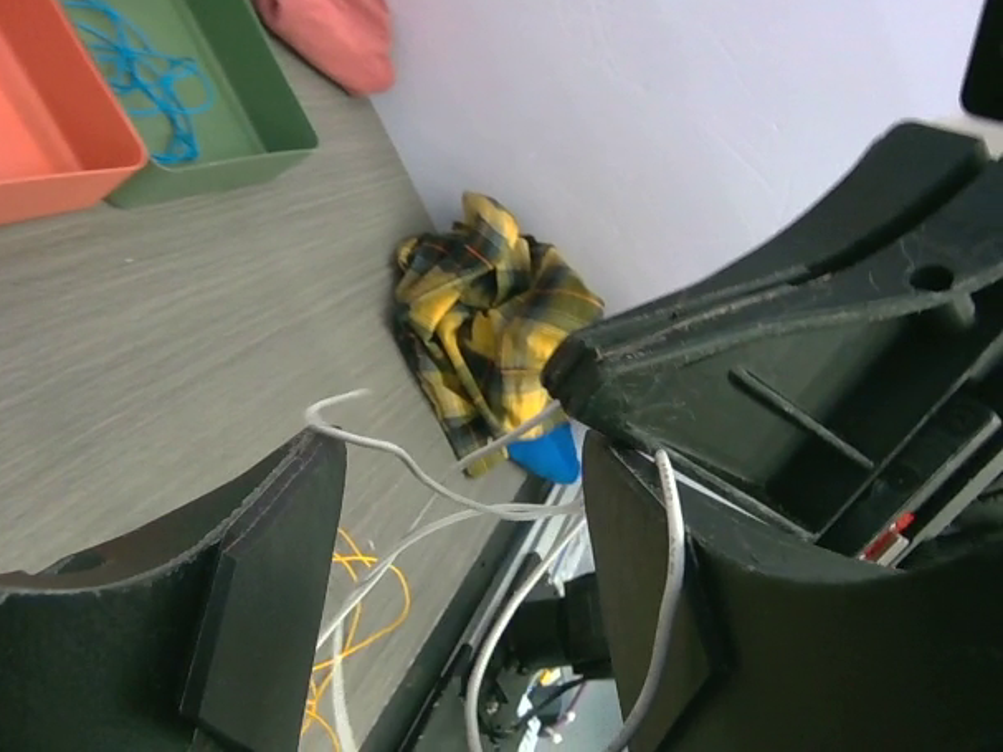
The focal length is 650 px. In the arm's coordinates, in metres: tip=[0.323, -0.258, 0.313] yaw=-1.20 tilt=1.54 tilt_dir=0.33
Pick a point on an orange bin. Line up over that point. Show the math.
Orange bin: at (42, 141)
Spot straight below the gripper: (461, 438)
Offset right in the picture ≈ -0.075 m
Offset up in the picture ≈ 0.280 m
Picture right, in the arm's axes = (cos(yaw), sin(yaw)) = (cos(-1.20), sin(-1.20)) = (0.362, -0.932)
Picture up, in the arm's axes = (-sin(yaw), cos(yaw)) = (0.932, 0.362)
Move = offset right × picture right + offset up × picture up = -0.075 × (0.362, -0.932) + 0.280 × (0.932, 0.362) = (0.234, 0.171) m
Goal = tip + move = (0.323, -0.258) + (0.234, 0.171) = (0.557, -0.087) m
Length of the move = √(0.234² + 0.171²) = 0.290 m
Lined up before moving (within 0.02 m)? 0.290 ≥ 0.02, so no
